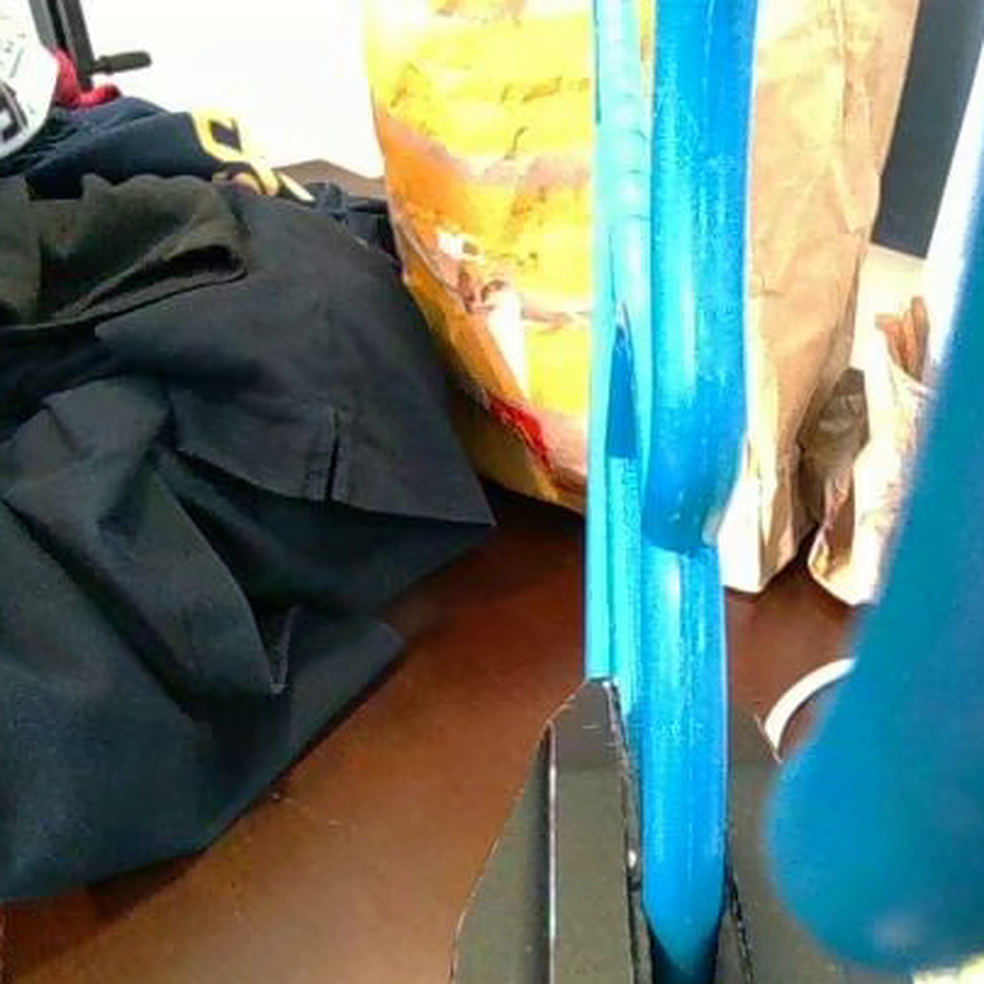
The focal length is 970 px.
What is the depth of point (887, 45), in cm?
37.9
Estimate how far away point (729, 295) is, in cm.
7.0
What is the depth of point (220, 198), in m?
0.382
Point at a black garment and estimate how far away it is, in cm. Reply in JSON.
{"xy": [120, 451], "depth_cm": 32.2}
